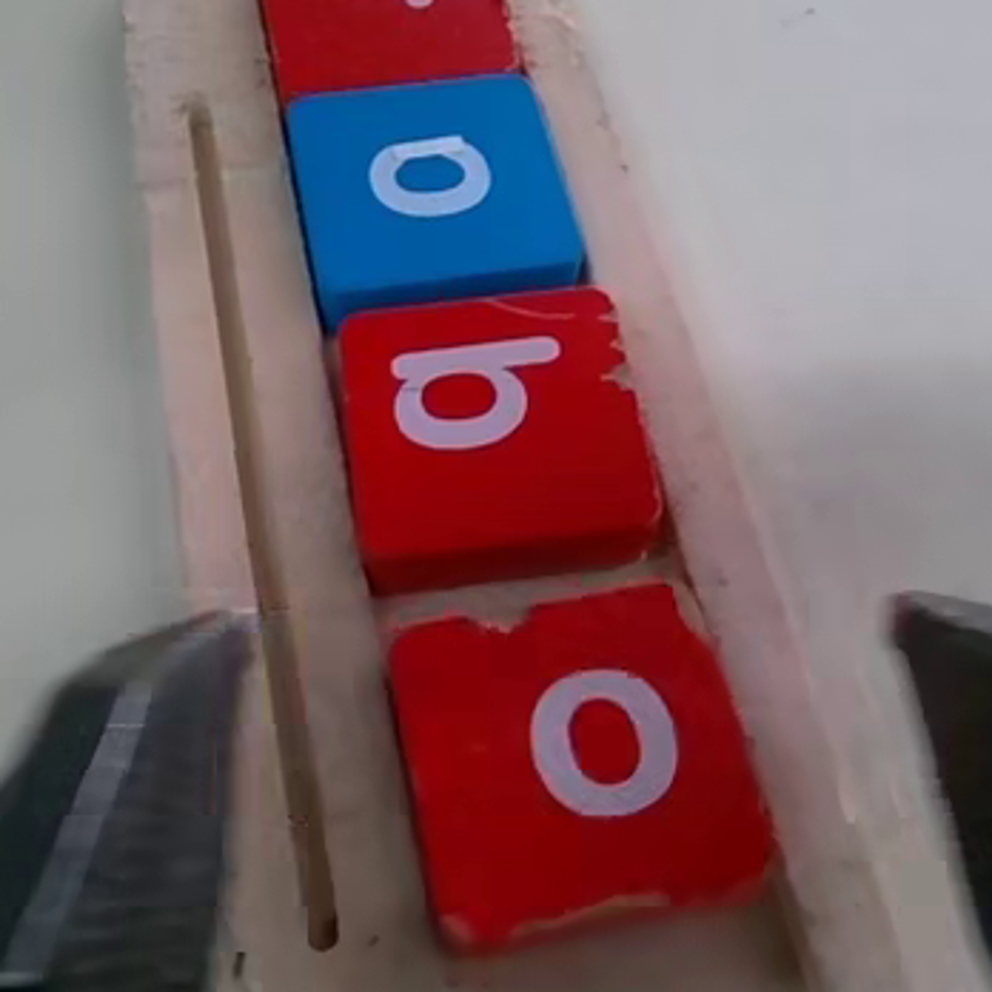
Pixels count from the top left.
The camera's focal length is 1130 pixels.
**Question:** Making a two-panel strip of the red tile at pixel x=372, y=4 and the red block at pixel x=577, y=756 arranged as they are in the photo, which panel goes on the left, the red tile at pixel x=372, y=4 or the red block at pixel x=577, y=756?
**Answer:** the red tile

**Question:** If the red block at pixel x=577, y=756 should be pushed toward the red tile at pixel x=372, y=4, do the fingers go on its right or left side in the camera image?
**Answer:** right

**Question:** If paint floods the photo upward from the bottom, does the red tile at pixel x=372, y=4 stay clear of it longer than the blue tile at pixel x=429, y=186?
**Answer:** yes

**Question:** Which side of the photo, top or bottom, should a crop start from so that the red tile at pixel x=372, y=4 disappears before the blue tile at pixel x=429, y=186?
**Answer:** top

